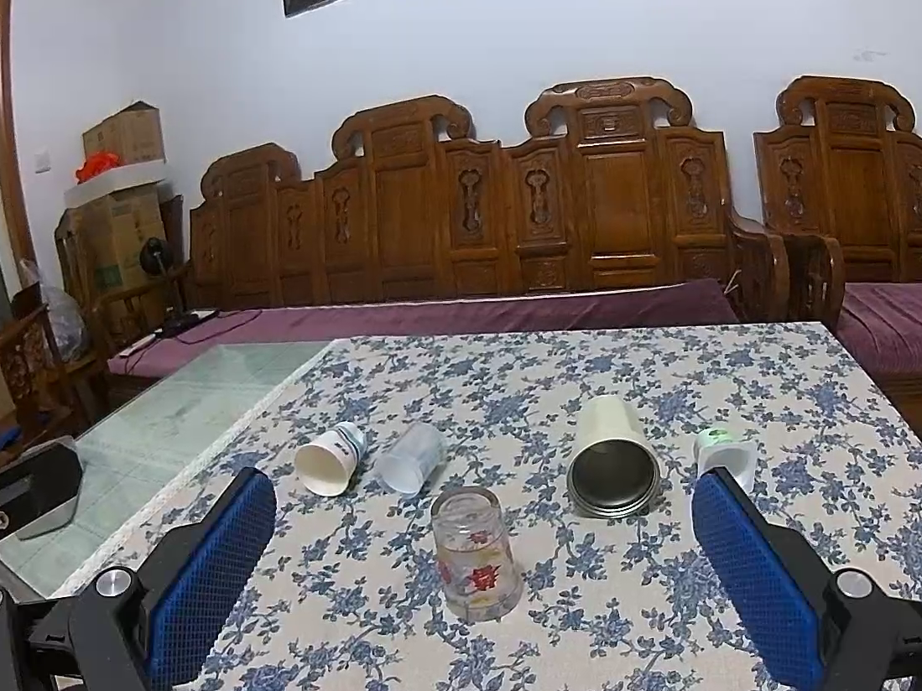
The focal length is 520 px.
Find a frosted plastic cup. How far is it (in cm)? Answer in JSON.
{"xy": [412, 459], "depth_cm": 55.8}
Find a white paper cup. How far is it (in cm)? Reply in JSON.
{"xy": [329, 459], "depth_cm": 56.5}
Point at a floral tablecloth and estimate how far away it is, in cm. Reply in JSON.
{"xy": [571, 670], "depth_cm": 32.3}
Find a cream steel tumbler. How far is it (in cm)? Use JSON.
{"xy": [609, 459], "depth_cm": 49.6}
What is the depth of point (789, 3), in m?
1.20
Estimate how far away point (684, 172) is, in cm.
144.1
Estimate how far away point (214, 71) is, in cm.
180.8
